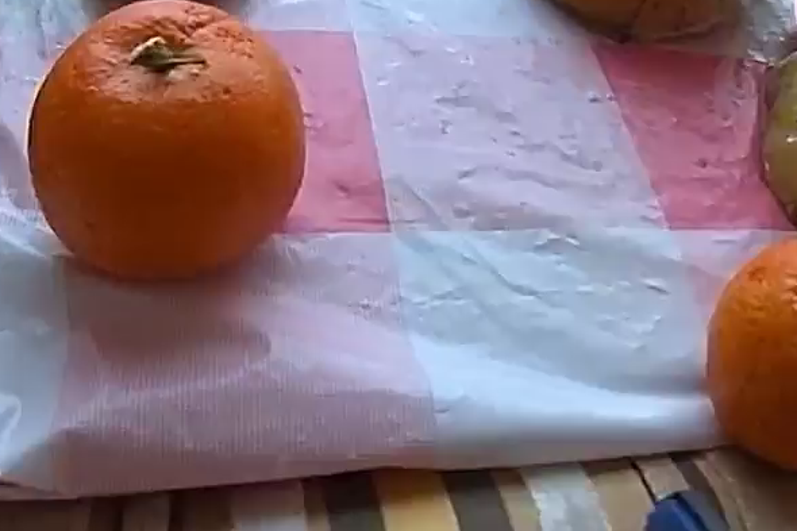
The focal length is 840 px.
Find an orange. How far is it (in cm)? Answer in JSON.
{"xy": [165, 129], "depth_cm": 11.3}
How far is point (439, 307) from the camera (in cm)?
13.9
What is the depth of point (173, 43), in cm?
11.7
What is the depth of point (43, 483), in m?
0.112
